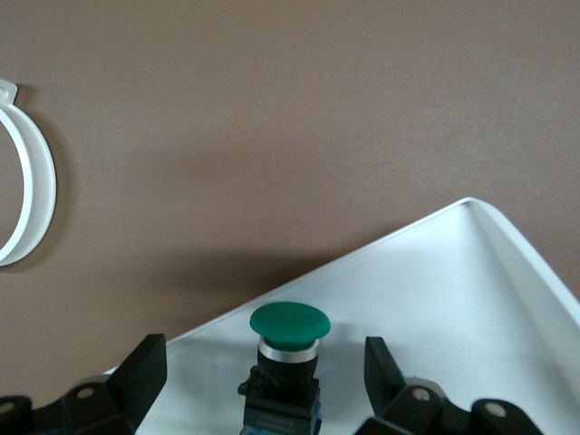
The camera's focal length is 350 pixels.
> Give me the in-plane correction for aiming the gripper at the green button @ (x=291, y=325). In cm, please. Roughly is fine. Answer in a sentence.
Lining the jaws up with the green button @ (x=291, y=325) requires a translation of 1 cm right and 1 cm up.
